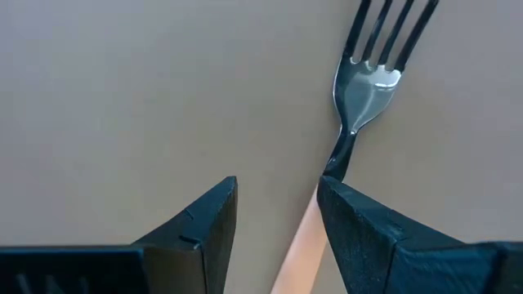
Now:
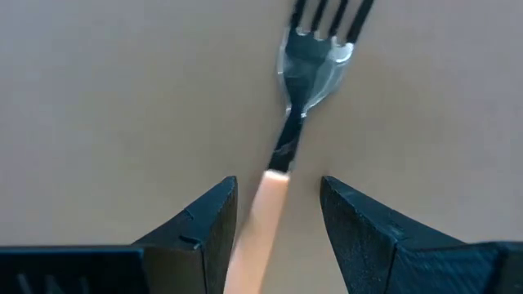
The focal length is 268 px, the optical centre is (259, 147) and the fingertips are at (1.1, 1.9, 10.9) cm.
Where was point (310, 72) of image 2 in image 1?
[360, 96]
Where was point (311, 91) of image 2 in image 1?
[361, 112]
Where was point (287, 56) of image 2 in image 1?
[341, 83]
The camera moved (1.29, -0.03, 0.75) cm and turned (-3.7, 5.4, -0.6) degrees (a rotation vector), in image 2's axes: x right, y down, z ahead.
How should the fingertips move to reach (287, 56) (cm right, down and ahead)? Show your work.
Same point in image 1: (341, 83)
Lens distortion: small
Corrected for the turn = (341, 83) rotated by (3.7, -5.4, 0.6) degrees = (316, 67)
Disparity in x = 316 − 287 = 29 px
Pixels from centre = 316 − 259 = 57 px
Depth = (focal length × move right − pixels from centre × move ahead) / disparity = (268 × 1.29 − 57 × 0.75) / 29 = (345.72 − 42.75) / 29 = 302.97 / 29 = 10.4 cm
Right of the camera = (x − centre x) × depth / focal length = (287 − 259) × 10.4 / 268 = 1.1 cm
Down from the camera = (y − centre y) × depth / focal length = (56 − 147) × 10.4 / 268 = -3.5 cm
From the fingertips = (right, down, depth) − fingertips = (1.1, -3.5, 10.4) − (1.1, 1.9, 10.9) = (0.0, -5.4, -0.5) cm
Between the fingers? no
